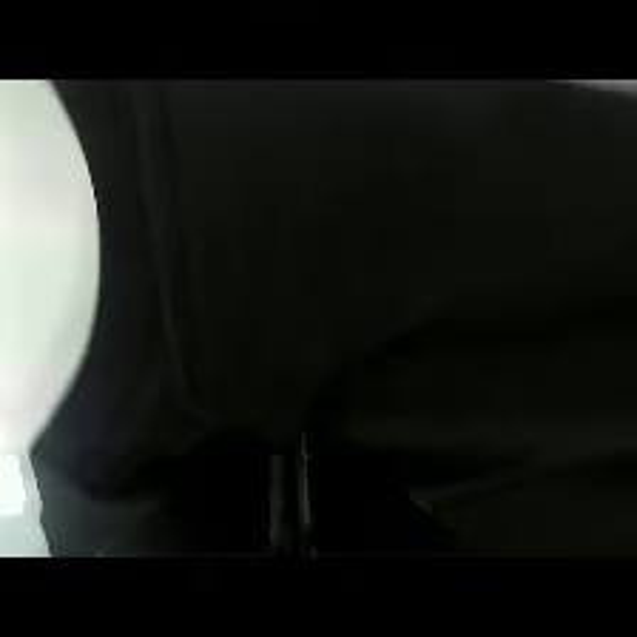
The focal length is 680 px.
Along the camera's viewing axis, point (41, 302) is 8.4 inches out.
Relative to the camera, point (27, 174) sits at a depth of 7.7 inches.
Point (41, 197) and point (27, 174) are 0.3 inches apart.
The 3D distance between point (27, 308) and point (41, 302) comes to 0.2 inches.
